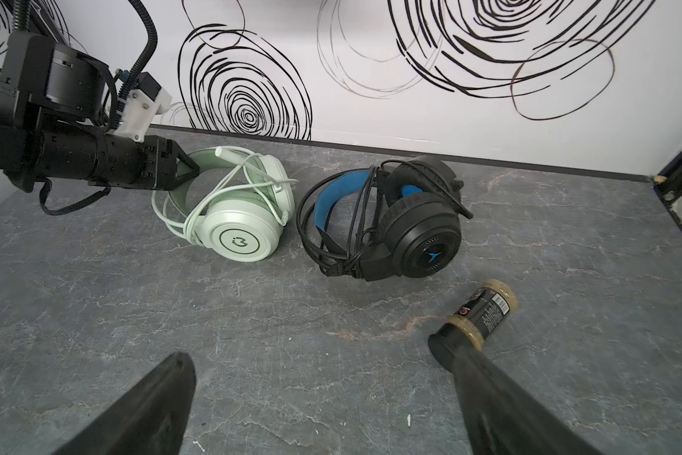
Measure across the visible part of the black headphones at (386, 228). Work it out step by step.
Physical size: about 15.3 cm
Endpoints: (371, 167), (398, 275)
Apparent size = sqrt((398 - 371)^2 + (275 - 167)^2) = 111 px
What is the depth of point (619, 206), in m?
0.408
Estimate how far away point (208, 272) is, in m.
0.396
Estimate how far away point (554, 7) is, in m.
0.361
